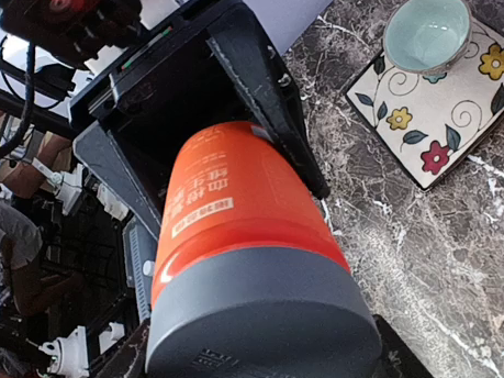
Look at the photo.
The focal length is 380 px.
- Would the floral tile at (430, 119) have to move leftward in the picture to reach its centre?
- yes
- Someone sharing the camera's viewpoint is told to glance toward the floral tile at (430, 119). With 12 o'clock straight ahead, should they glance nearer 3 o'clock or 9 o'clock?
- 3 o'clock
